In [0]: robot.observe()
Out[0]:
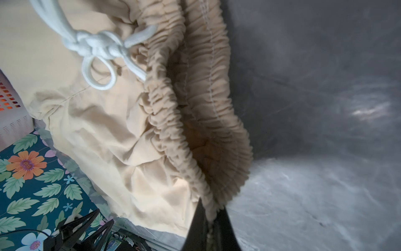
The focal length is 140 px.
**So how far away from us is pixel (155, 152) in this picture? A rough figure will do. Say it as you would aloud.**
one hundred thirty millimetres

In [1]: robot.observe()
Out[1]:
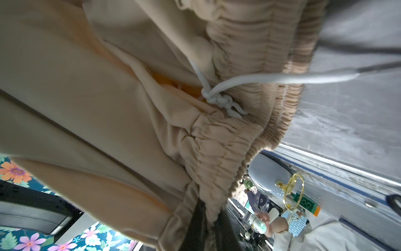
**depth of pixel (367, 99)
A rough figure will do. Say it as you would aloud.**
sixty-eight millimetres

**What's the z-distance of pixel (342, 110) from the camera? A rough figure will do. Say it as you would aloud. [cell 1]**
eighty-four millimetres

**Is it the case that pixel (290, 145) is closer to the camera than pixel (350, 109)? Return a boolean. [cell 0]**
false

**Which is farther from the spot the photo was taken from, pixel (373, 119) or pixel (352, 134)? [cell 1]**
pixel (352, 134)

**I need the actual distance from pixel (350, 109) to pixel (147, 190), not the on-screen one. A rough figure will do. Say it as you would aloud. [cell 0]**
one hundred ninety-four millimetres

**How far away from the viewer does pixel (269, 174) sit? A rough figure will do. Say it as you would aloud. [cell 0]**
one hundred four millimetres

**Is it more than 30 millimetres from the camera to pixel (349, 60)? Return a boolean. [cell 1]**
true

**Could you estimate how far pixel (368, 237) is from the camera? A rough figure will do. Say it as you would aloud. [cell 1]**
three hundred forty-two millimetres

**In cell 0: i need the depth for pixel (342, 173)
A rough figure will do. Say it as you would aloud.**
eighty millimetres

